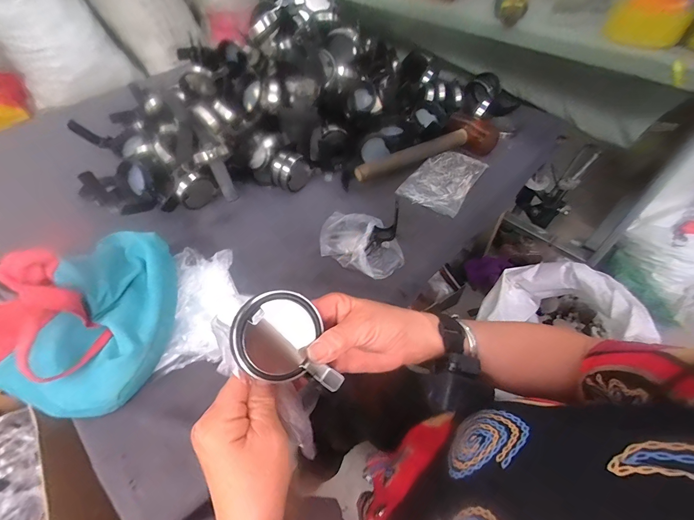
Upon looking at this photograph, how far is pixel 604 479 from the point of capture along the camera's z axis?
54.5 cm

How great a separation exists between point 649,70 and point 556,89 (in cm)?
17.9

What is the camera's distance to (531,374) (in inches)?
12.32

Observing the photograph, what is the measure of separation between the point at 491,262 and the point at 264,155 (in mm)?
773

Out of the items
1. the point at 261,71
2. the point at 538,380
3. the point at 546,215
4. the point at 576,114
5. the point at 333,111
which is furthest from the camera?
the point at 546,215

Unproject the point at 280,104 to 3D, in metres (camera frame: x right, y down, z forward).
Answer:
(-0.110, -0.259, 0.544)

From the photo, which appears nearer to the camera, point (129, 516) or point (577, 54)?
point (129, 516)

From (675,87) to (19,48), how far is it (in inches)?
95.83

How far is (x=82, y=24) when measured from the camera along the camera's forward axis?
1.633 m

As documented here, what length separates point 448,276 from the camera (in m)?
0.970

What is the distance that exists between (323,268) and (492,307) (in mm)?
465

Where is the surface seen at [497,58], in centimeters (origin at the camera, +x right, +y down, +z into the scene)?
(30.9, -41.5, 67.1)

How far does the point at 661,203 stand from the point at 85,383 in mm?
1449

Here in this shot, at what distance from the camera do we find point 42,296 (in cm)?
31.9

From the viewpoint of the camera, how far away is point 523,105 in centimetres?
77.6

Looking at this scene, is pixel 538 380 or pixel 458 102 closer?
pixel 538 380

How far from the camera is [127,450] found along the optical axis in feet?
1.162

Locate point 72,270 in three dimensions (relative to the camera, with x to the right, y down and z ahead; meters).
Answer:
(-0.290, 0.011, 0.345)

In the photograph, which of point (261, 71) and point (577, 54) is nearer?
point (261, 71)

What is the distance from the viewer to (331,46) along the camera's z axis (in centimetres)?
58.5

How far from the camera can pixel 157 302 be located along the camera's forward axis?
0.388 meters

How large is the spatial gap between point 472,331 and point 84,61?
224.7 cm

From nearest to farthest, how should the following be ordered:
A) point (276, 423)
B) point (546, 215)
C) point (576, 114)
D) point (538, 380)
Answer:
1. point (276, 423)
2. point (538, 380)
3. point (576, 114)
4. point (546, 215)
